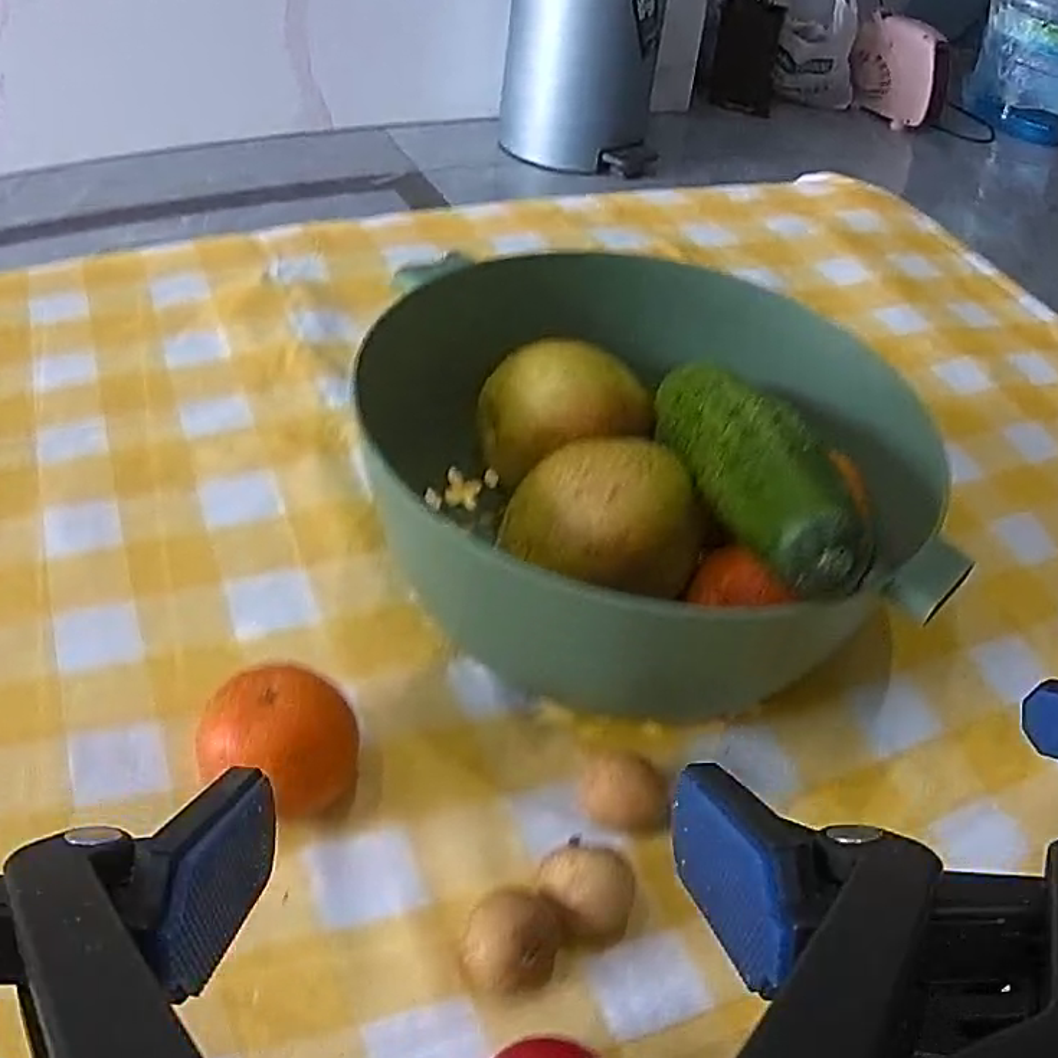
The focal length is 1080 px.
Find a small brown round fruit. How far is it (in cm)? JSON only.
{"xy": [510, 945], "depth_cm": 25.9}
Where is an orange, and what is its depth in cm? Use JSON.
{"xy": [278, 717], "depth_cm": 28.9}
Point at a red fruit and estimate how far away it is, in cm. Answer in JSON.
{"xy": [518, 1055], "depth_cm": 23.8}
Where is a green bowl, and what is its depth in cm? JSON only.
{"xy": [582, 647], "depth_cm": 29.1}
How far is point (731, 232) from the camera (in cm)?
62.2
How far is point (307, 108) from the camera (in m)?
1.695
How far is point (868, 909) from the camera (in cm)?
8.5
